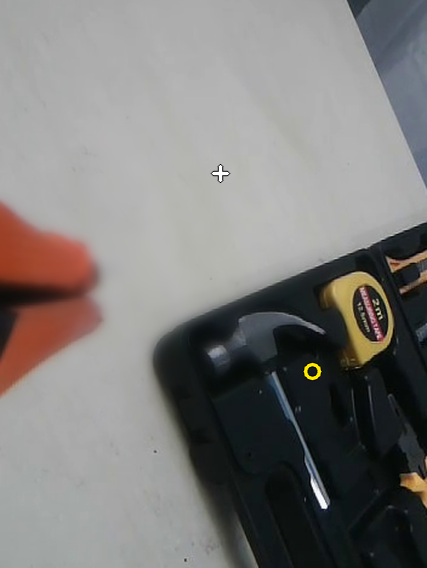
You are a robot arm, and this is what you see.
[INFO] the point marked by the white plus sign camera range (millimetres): 397
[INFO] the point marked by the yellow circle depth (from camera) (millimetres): 353
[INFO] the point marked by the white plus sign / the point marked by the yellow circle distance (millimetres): 143
